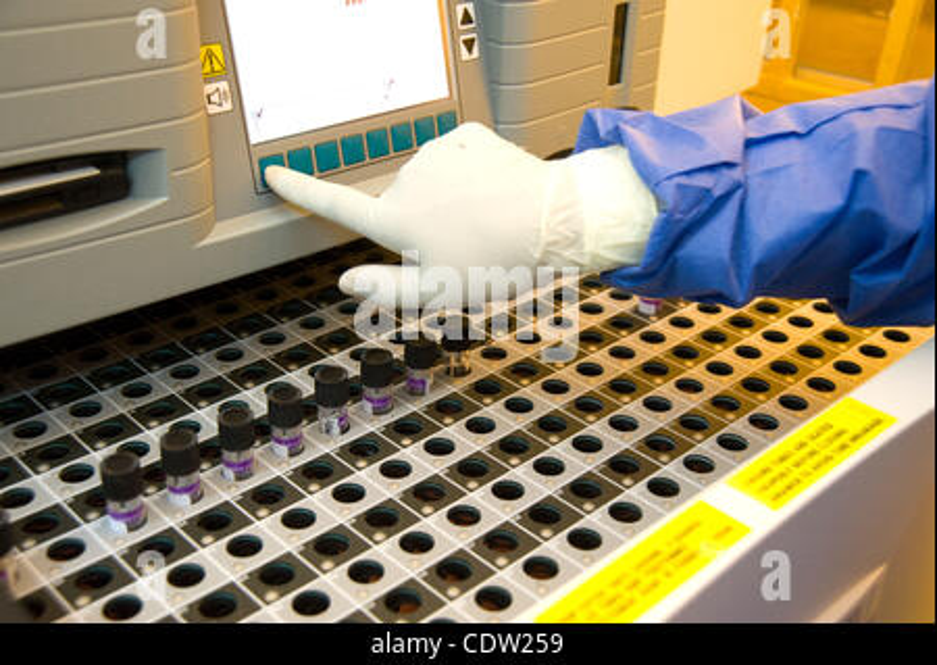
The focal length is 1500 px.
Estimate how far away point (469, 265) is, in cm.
82.2
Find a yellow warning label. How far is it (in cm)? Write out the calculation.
Location: (650, 570)
Edges: (540, 622), (733, 520)
Size in the image = sqrt((733 - 540)^2 + (622 - 520)^2) = 218 px
True size: about 10.7 cm
Depth = focal length * true size / size in the image = 1500 * 10.7 / 218 = 73.6 cm
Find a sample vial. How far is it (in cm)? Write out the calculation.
Location: (123, 493)
Edges: (119, 453), (128, 532)
Size in the image = sqrt((128 - 119)^2 + (532 - 453)^2) = 80 px
True size: about 4.0 cm
Depth = focal length * true size / size in the image = 1500 * 4.0 / 80 = 75.0 cm
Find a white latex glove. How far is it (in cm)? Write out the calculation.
Location: (486, 215)
Edges: (286, 199), (656, 207)
Size in the image = sqrt((656 - 286)^2 + (207 - 199)^2) = 370 px
True size: about 20.3 cm
Depth = focal length * true size / size in the image = 1500 * 20.3 / 370 = 82.3 cm
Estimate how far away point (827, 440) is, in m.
0.821
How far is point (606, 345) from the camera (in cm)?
94.7
